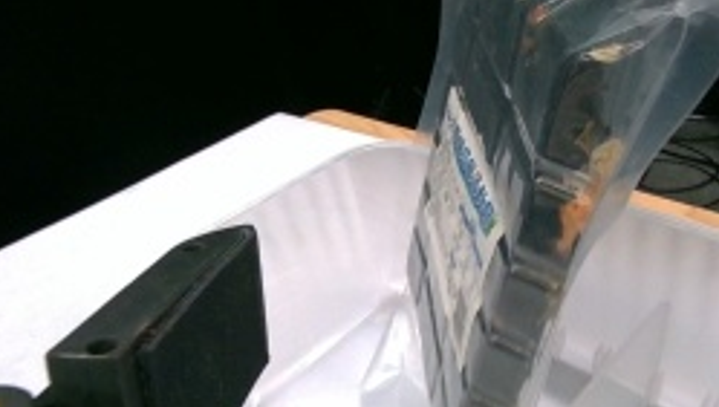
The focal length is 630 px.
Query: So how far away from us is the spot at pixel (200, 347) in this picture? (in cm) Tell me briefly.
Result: Maybe 8.0 cm.
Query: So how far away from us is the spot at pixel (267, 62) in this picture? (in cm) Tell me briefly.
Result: Maybe 139.0 cm.
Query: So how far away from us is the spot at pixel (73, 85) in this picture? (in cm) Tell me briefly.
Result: Maybe 114.3 cm.
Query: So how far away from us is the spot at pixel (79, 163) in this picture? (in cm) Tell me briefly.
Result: Maybe 117.6 cm.
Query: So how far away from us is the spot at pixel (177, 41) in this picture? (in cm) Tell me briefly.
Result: Maybe 124.9 cm.
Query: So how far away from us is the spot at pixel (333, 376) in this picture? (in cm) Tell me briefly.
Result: Maybe 31.8 cm.
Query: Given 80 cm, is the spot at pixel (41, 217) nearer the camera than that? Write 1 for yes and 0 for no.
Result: 0
